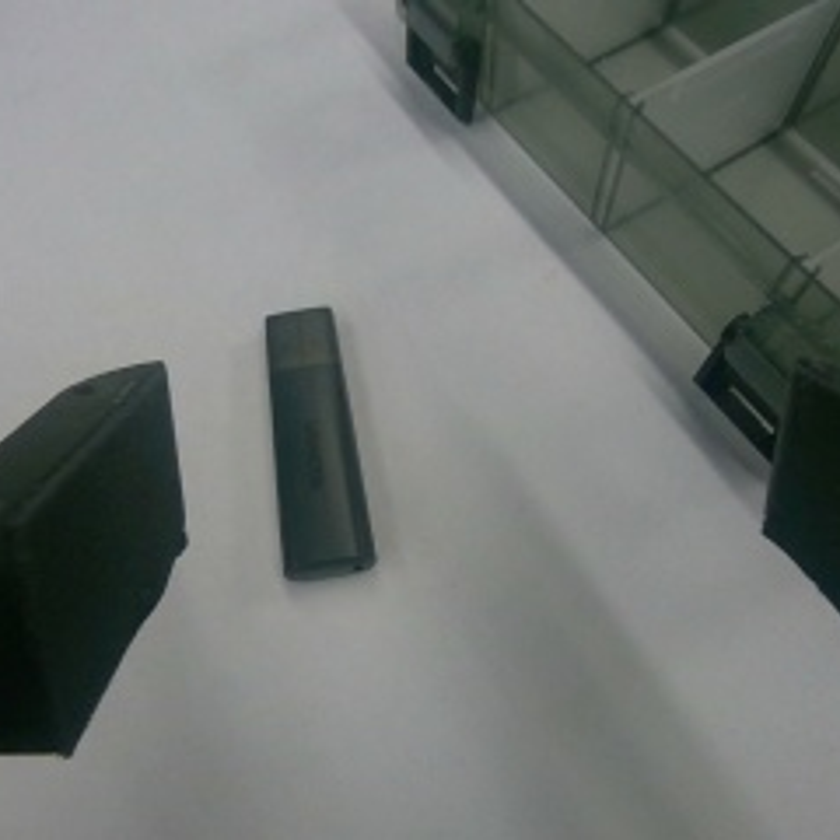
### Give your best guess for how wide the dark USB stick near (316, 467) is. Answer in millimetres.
~17mm

